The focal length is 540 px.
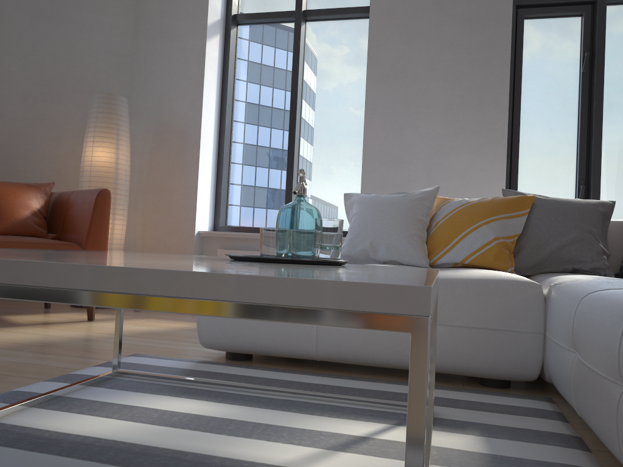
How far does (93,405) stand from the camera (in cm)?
152

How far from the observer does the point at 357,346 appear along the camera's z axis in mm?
2063

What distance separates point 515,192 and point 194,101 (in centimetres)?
264

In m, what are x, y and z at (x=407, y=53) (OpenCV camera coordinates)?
(0.70, -1.31, 3.92)

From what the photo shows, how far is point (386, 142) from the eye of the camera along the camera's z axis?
392 centimetres

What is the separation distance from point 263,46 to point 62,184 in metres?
2.02

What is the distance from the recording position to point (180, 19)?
4366mm

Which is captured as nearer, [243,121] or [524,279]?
[524,279]

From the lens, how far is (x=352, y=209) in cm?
296

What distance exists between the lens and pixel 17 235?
312cm

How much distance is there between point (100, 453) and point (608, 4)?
4495 millimetres

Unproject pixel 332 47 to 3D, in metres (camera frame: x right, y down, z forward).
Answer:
(0.18, -1.56, 4.54)

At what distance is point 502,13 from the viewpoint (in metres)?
3.77

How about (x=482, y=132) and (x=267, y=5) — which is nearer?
(x=482, y=132)

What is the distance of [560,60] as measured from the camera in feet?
13.4

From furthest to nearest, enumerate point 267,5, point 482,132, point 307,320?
point 267,5, point 482,132, point 307,320

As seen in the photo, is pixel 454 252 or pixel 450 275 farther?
pixel 454 252

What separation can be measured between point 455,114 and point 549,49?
1.02 metres

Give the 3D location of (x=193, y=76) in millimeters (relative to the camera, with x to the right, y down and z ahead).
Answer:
(-947, -1259, 4320)

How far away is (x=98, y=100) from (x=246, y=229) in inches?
58.8

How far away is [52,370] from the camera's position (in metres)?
1.95

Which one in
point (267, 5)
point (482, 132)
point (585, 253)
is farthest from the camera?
point (267, 5)

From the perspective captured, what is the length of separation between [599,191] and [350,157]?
6.15 ft
